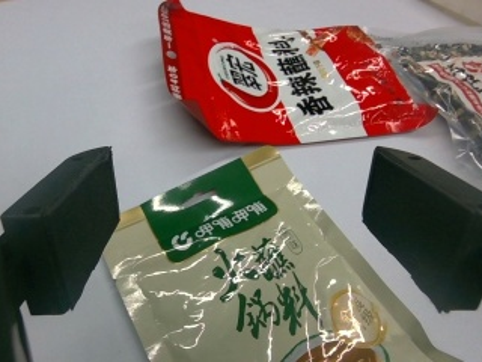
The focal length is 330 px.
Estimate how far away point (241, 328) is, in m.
0.157
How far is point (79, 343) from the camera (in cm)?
15.5
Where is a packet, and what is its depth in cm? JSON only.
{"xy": [280, 86], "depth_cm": 28.7}
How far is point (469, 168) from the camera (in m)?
0.239
